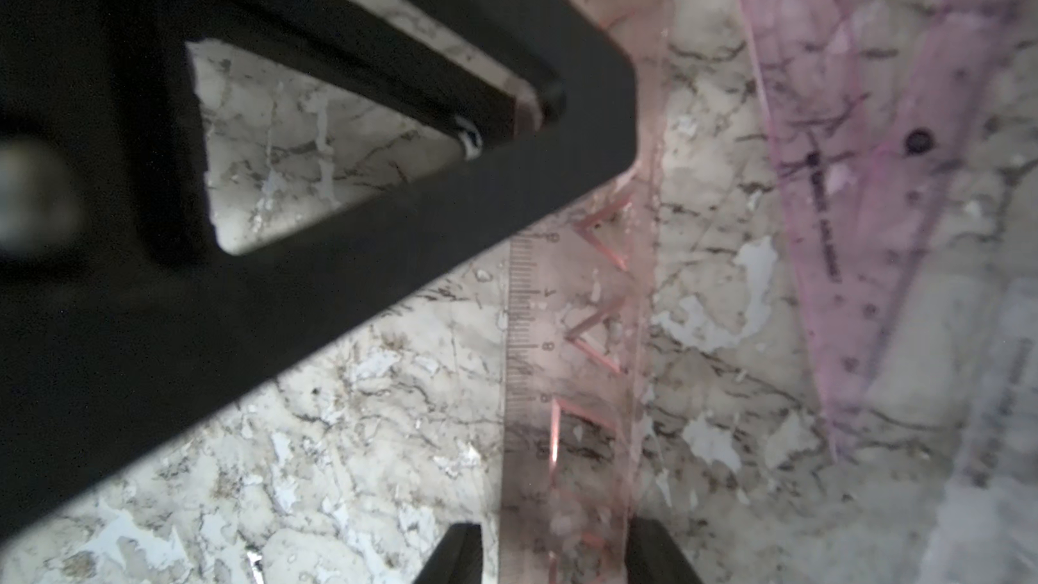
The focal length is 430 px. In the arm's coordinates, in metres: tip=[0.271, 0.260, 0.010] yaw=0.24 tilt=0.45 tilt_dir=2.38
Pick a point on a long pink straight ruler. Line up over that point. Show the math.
Long pink straight ruler: at (576, 515)
Where the gripper would land: (553, 532)
Offset right in the image ≈ 0.005 m
Offset up in the image ≈ 0.005 m
Image right, in the arm's axes = (cos(yaw), sin(yaw)) = (cos(0.24), sin(0.24)) = (0.971, 0.238)
Image up, in the arm's axes = (-sin(yaw), cos(yaw)) = (-0.238, 0.971)
Move = offset right × image right + offset up × image up = 0.005 × (0.971, 0.238) + 0.005 × (-0.238, 0.971) = (0.004, 0.006) m
Goal = tip + move = (0.271, 0.260) + (0.004, 0.006) = (0.275, 0.266) m
Distance to move = √(0.004² + 0.006²) = 0.007 m
Already lined up (within 0.02 m)? 0.007 < 0.02, so yes
